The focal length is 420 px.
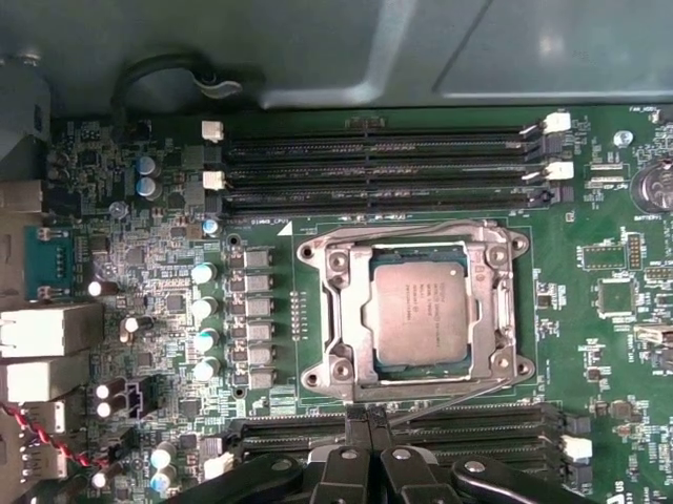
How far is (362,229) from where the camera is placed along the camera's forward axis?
183mm

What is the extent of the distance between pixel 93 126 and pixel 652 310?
0.871ft

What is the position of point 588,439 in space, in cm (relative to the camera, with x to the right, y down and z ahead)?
(10.3, 7.5, 16.8)

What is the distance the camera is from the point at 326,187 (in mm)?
180

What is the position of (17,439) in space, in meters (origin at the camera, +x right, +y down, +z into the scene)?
(-0.124, 0.071, 0.159)

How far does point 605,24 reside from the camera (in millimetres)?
130

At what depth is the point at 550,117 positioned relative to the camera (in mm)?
170

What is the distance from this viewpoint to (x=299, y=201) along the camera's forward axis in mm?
182

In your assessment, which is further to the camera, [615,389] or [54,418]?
[615,389]

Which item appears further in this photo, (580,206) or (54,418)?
(580,206)

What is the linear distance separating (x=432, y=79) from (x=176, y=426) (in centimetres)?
18.1

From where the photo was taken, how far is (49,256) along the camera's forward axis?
173 mm

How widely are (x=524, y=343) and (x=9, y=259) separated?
0.709 feet

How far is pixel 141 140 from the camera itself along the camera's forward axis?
181mm

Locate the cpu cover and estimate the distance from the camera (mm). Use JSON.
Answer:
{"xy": [354, 316], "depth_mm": 177}

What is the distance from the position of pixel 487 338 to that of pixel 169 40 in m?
0.165

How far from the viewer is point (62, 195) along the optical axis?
0.170m
